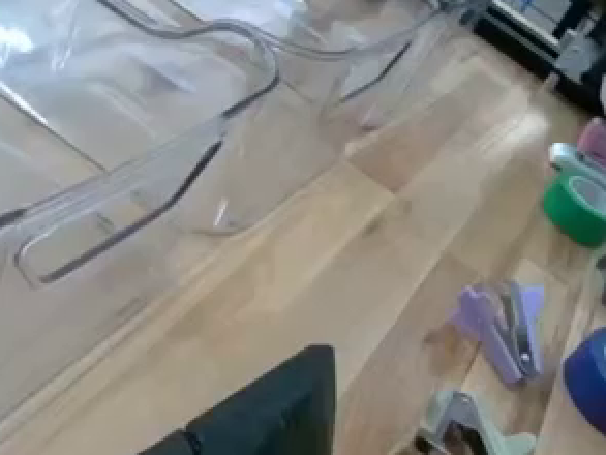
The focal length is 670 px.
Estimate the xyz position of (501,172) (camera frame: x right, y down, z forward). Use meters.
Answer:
(0.150, -0.042, 0.493)

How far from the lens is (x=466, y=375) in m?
0.31

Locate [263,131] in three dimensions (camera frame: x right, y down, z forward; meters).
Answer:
(-0.021, -0.056, 0.407)

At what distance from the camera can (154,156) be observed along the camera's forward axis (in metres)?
0.35

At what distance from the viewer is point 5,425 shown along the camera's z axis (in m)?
0.22

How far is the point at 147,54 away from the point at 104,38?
0.080ft

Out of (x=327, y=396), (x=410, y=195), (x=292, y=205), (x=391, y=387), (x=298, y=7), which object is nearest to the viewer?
(x=327, y=396)

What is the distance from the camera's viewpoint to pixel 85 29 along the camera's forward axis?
1.353 ft

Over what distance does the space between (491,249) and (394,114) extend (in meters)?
0.14

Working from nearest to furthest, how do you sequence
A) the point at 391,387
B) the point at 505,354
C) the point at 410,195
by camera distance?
the point at 391,387
the point at 505,354
the point at 410,195

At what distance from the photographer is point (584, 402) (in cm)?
32.4

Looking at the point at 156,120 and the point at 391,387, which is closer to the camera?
the point at 391,387

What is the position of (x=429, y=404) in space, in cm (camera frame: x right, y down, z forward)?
(5.6, 7.8, 28.7)

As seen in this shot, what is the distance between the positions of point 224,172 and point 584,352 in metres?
0.21

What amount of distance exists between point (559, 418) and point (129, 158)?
0.25 meters

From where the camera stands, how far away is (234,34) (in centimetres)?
48.2

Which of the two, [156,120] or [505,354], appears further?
[156,120]

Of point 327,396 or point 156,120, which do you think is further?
point 156,120

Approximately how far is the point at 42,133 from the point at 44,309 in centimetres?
10.5

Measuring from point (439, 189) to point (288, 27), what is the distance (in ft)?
0.60

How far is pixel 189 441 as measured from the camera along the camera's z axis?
7.3cm

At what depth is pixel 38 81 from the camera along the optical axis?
361mm

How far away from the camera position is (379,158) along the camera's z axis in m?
0.44
